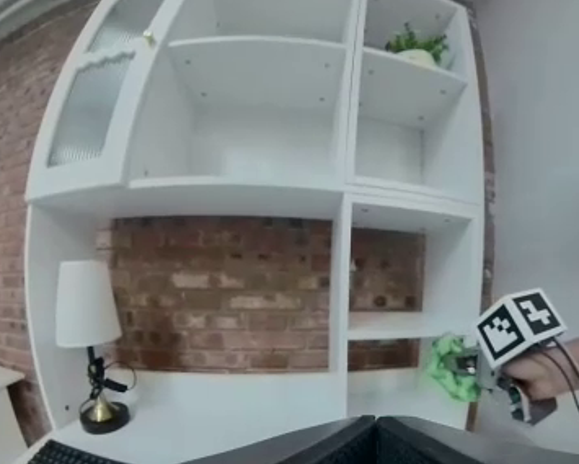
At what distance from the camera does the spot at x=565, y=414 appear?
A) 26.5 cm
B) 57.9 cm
A)
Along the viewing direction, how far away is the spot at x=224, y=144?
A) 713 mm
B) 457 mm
A)
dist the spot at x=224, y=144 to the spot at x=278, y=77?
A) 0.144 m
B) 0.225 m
B)
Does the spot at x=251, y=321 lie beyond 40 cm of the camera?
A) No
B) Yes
B)
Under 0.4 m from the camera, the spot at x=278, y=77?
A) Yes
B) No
B)
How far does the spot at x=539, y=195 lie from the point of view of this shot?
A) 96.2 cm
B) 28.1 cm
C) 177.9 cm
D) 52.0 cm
D)
